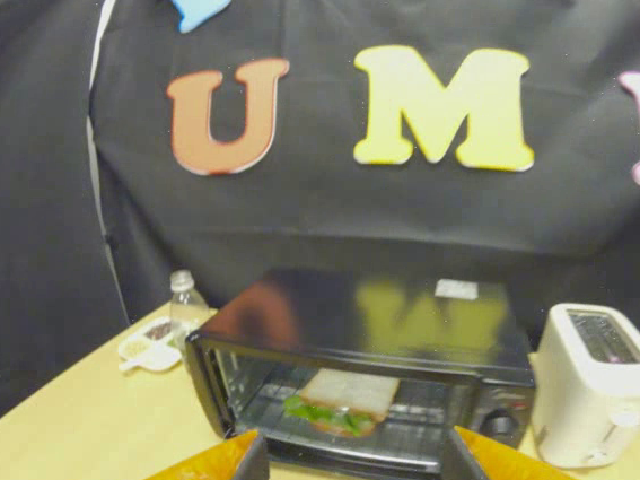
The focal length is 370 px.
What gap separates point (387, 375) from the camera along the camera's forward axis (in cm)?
28.8

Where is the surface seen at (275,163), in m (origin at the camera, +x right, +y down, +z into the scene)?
(-0.100, -0.200, 0.799)

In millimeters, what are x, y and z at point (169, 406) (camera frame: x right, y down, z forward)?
(-230, 269, 449)

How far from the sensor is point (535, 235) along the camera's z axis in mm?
646

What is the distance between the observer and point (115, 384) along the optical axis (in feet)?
1.637

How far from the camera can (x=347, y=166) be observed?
0.757 metres

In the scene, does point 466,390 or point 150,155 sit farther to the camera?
point 150,155

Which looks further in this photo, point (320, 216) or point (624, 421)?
point (320, 216)

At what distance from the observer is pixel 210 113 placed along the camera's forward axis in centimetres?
81.0

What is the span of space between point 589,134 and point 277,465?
855mm

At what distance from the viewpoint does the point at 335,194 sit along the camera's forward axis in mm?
779

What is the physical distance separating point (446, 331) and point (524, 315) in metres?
0.466

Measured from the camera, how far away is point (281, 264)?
0.850 meters

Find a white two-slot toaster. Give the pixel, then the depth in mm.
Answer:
(592, 383), 280 mm

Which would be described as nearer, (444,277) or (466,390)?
(466,390)

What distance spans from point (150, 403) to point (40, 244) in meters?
0.611

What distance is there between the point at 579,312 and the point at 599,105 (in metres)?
0.507

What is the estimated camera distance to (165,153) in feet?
2.851
